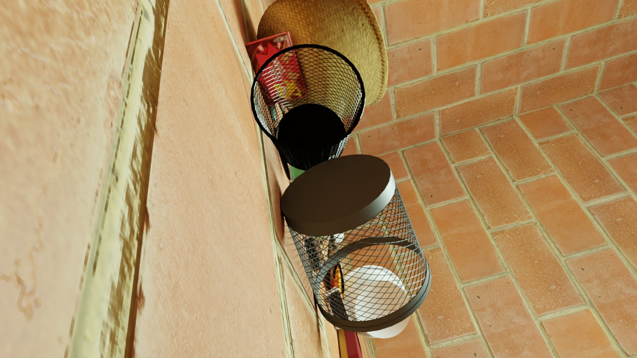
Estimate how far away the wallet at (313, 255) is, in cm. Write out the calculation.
Edges: (309, 237), (318, 269)
True size ≈ 7.4 cm
Size in pixels = √((318 − 309)² + (269 − 237)²) = 33 px
Focal length ≈ 460 px
Distance = focal length × true size ÷ size in pixels = 460 × 7.4 ÷ 33 = 103.2 cm
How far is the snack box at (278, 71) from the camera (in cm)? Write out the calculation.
Edges: (267, 36), (288, 101)
True size ≈ 13.7 cm
Size in pixels = √((288 − 267)² + (101 − 36)²) = 68 px
Distance = focal length × true size ÷ size in pixels = 460 × 13.7 ÷ 68 = 92.7 cm
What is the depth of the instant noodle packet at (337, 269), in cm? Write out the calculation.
Edges: (341, 232), (341, 298)
True size ≈ 17.4 cm
Size in pixels = 298 − 232 = 66 px
Distance = focal length × true size ÷ size in pixels = 460 × 17.4 ÷ 66 = 121.3 cm
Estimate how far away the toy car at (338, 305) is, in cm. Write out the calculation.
Edges: (334, 288), (344, 320)
True size ≈ 7.5 cm
Size in pixels = √((344 − 334)² + (320 − 288)²) = 34 px
Distance = focal length × true size ÷ size in pixels = 460 × 7.5 ÷ 34 = 101.5 cm
